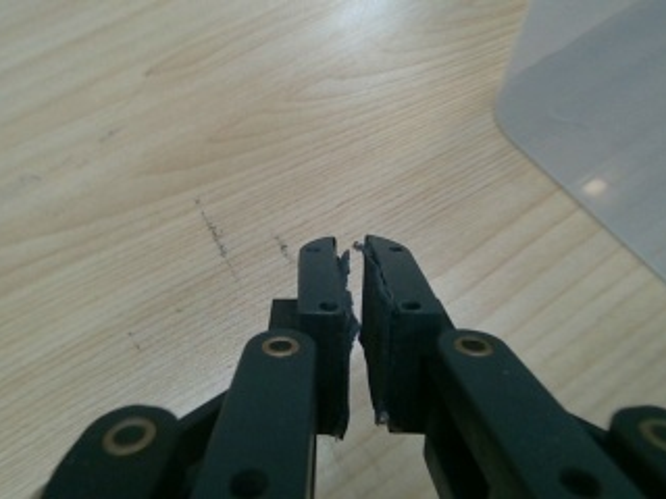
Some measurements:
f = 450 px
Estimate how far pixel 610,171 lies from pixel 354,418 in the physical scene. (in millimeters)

142 millimeters

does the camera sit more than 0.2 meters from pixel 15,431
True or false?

false

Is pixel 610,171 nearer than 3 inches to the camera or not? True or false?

false

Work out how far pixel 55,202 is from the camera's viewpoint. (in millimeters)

183 millimeters

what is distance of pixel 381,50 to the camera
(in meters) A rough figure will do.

0.22 meters

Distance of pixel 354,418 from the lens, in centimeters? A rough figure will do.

15 centimeters

